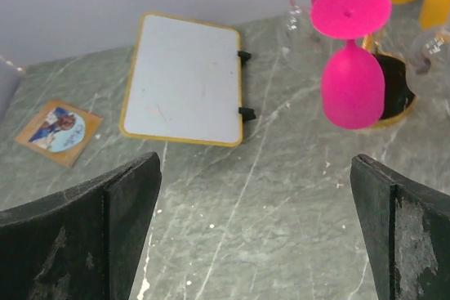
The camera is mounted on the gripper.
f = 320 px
### Set the gripper width for the white board at (x=184, y=87): how wide is it in centimeters?
20.8 centimeters.

### Depth comparison between the small picture card at (x=60, y=131) and the white board at (x=184, y=87): which is farther?
The small picture card.

